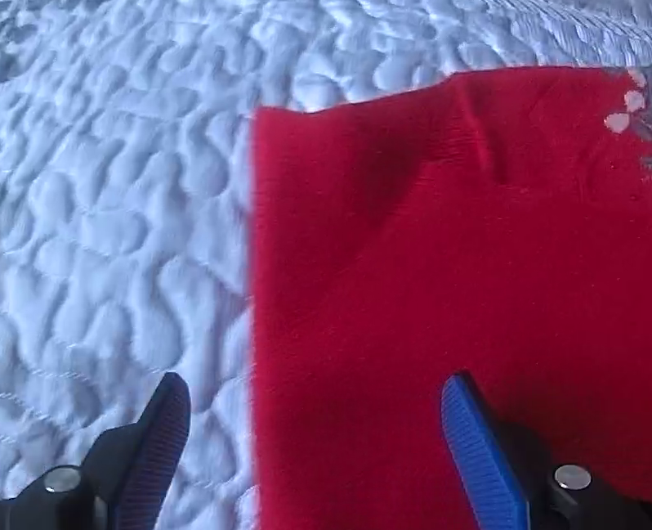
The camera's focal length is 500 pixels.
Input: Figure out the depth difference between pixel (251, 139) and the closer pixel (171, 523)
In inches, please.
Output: 2.1 in.
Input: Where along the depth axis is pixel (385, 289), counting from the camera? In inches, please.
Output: 6.1 in.
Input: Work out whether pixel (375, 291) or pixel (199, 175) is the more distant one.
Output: Pixel (199, 175).
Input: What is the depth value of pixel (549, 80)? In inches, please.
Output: 7.7 in.
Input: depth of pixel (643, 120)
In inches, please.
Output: 7.3 in.
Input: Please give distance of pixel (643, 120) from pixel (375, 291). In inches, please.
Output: 5.9 in.
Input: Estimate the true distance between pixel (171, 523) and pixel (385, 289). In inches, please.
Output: 3.8 in.
